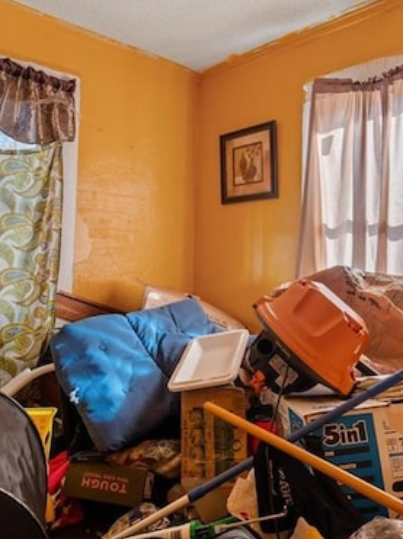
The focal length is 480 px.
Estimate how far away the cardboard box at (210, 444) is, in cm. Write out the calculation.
Edge pixels: (204, 387), (204, 482)
True size ≈ 32.4 cm
Size in pixels = 482 − 387 = 95 px
Distance = focal length × true size / size in pixels = 480 × 32.4 / 95 = 163.7 cm
